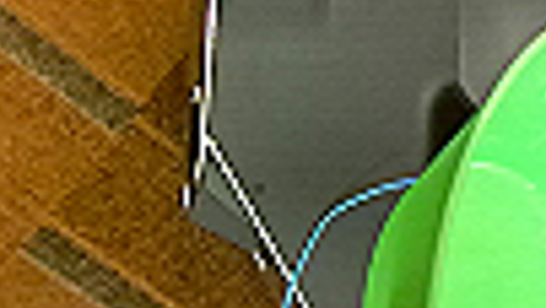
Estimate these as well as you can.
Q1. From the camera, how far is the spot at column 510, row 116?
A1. 16.6cm

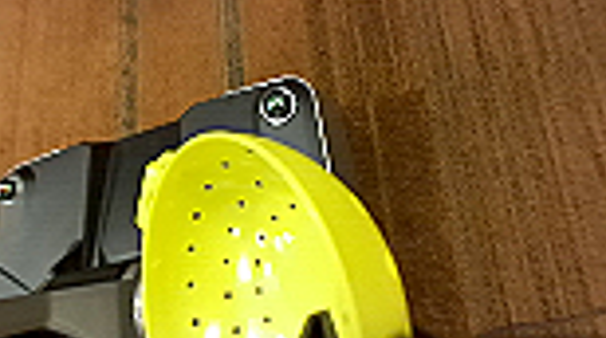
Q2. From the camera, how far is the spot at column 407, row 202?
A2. 70.3cm

